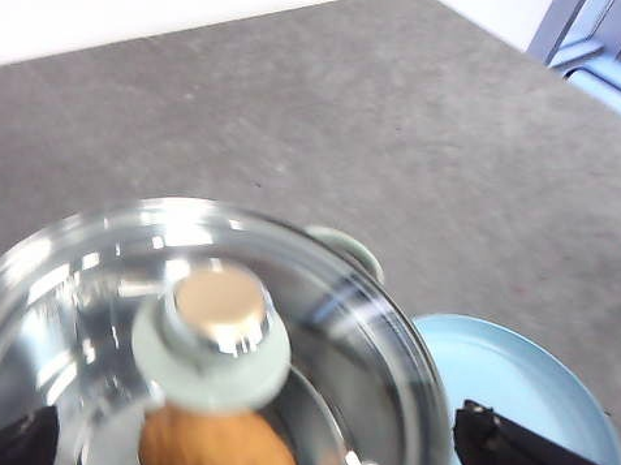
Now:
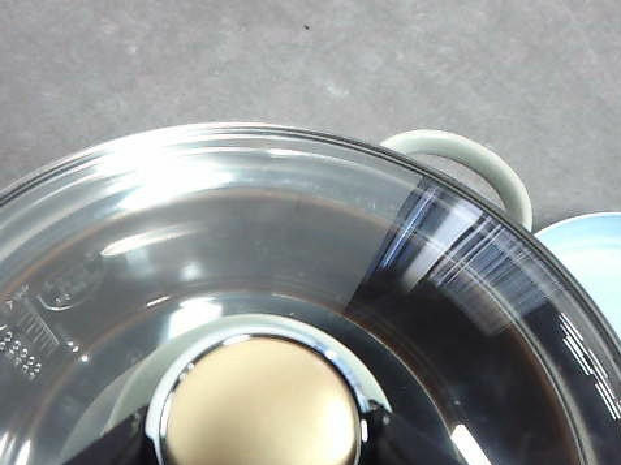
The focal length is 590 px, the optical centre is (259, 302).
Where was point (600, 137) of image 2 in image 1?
[455, 274]
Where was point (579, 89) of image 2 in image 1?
[442, 244]
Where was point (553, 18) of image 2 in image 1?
[427, 200]
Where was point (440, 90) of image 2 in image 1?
[349, 234]
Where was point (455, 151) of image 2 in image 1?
[346, 244]
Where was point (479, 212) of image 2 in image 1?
[357, 272]
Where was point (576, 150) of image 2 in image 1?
[438, 281]
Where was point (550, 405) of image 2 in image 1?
[393, 379]
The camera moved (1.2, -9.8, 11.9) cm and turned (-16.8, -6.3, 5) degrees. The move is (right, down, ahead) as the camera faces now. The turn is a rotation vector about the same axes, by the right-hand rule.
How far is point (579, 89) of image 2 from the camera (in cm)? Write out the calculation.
In image 1: (442, 244)
Lens distortion: small
Corrected for the turn = (442, 244) rotated by (16.8, 6.3, -5) degrees = (520, 30)
Disparity in x = 520 - 579 = -59 px
Pixels from centre = 520 - 259 = 261 px
Depth = (focal length · move right - pixels from centre · move ahead) / disparity = (590 · 1.2 - 261 · 11.9) / (-59) = (708 - 3105.9) / (-59) = -2397.9 / (-59) = 40.6 cm
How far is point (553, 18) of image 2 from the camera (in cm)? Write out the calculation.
In image 1: (427, 200)
Lens distortion: small
Corrected for the turn = (427, 200) rotated by (16.8, 6.3, -5) degrees = (504, -23)
Disparity in x = 504 - 553 = -49 px
Pixels from centre = 504 - 259 = 245 px
Depth = (focal length · move right - pixels from centre · move ahead) / disparity = (590 · 1.2 - 245 · 11.9) / (-49) = (708 - 2915.5) / (-49) = -2207.5 / (-49) = 45.1 cm
